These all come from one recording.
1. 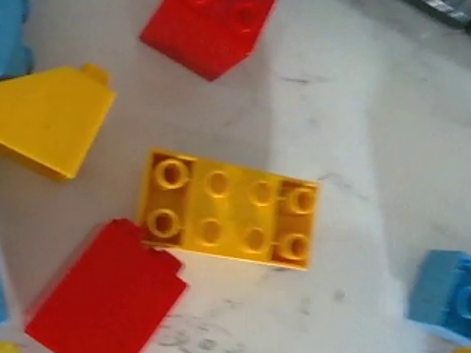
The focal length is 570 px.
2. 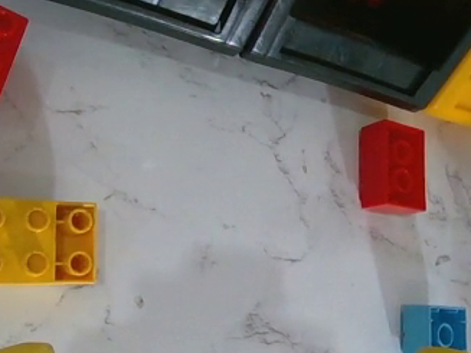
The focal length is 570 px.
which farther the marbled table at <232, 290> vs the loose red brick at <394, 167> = The loose red brick.
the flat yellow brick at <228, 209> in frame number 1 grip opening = 3.1 cm.
